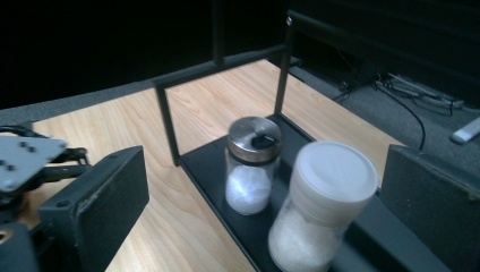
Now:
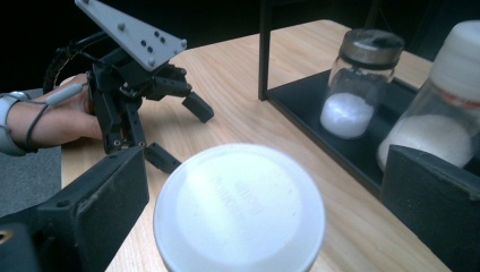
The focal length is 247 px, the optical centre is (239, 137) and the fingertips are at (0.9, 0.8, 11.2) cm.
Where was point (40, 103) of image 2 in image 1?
out of view
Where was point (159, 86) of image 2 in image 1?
[50, 178]
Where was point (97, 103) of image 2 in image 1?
out of view
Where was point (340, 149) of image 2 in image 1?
[237, 232]
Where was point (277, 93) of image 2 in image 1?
[189, 160]
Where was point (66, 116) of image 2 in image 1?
out of view
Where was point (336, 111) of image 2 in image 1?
[237, 189]
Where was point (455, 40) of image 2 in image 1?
[299, 176]
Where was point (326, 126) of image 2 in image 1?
[229, 202]
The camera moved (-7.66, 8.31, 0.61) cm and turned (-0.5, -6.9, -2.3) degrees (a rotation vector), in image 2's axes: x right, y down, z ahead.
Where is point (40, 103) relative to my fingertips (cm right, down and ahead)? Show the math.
Same point in image 1: out of view, so can't triangulate
Estimated depth: about 22.8 cm
Right of the camera: about -18.6 cm
Down from the camera: about -3.1 cm
Offset = (right, down, depth) - fingertips = (-18.6, -3.1, 22.8) - (0.9, 0.8, 11.2) = (-19.5, -3.9, 11.6) cm
Between the fingers? no
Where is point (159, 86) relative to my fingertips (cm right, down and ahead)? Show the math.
Same point in image 1: (50, 178)
Lens distortion: small
Corrected for the turn = (50, 178) rotated by (0.5, 6.9, 2.3) degrees = (92, 166)
Parallax in y = 166 - 86 = 80 px
Pixels from centre = 166 - 137 = 29 px
Depth = (focal length * move down - pixels from centre * move ahead) / parallax = (247 * 8.31 - 29 * 0.61) / 80 = (2052.57 - 17.69) / 80 = 2034.88 / 80 = 25.4 cm
Right of the camera = (x - centre x) * depth / focal length = (159 - 239) * 25.4 / 247 = -8.2 cm
Down from the camera = (y - centre y) * depth / focal length = (86 - 137) * 25.4 / 247 = -5.2 cm
Offset = (right, down, depth) - fingertips = (-8.2, -5.2, 25.4) - (0.9, 0.8, 11.2) = (-9.1, -6.0, 14.2) cm
Between the fingers? no
